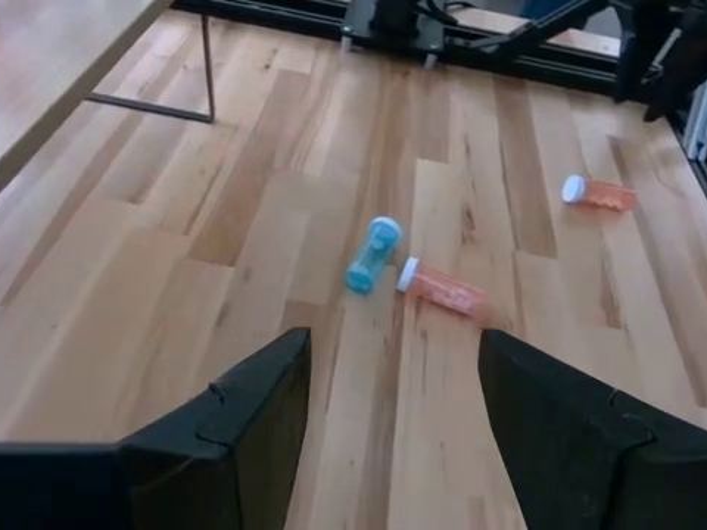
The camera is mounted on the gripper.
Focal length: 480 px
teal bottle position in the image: 370,253
